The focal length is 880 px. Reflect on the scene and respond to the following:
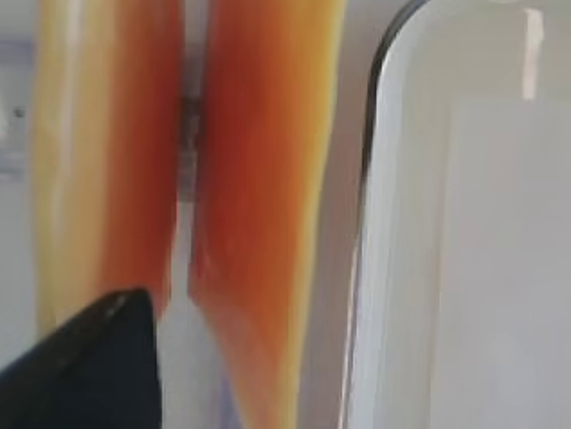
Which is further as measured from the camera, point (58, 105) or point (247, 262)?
point (247, 262)

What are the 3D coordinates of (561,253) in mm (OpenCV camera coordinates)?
(74, 11, 233)

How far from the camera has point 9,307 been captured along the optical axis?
0.243m

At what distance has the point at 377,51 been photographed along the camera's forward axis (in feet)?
0.717

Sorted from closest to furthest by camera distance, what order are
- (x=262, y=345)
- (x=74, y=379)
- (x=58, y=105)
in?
(x=74, y=379), (x=58, y=105), (x=262, y=345)

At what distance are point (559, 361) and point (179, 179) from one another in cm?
11.4

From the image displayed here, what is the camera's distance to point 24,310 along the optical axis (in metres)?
0.243

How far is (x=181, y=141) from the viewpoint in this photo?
21.9 centimetres

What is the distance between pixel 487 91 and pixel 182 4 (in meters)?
0.079

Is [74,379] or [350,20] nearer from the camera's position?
[74,379]

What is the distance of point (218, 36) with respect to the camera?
194 mm

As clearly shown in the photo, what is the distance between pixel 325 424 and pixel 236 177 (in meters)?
0.101

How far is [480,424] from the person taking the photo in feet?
0.814

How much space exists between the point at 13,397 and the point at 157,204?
91 mm

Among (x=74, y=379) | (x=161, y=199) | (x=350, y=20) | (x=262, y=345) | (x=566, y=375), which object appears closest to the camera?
(x=74, y=379)

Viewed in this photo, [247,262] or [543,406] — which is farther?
[543,406]

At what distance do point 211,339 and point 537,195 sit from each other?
9.4cm

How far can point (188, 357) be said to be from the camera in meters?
0.245

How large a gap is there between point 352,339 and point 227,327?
69 millimetres

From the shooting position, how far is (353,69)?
0.221 m

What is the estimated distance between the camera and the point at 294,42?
0.449 feet

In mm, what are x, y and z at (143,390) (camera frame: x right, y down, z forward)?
(-18, 22, 118)

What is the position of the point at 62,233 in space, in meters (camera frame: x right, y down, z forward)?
(-0.031, 0.002, 0.131)
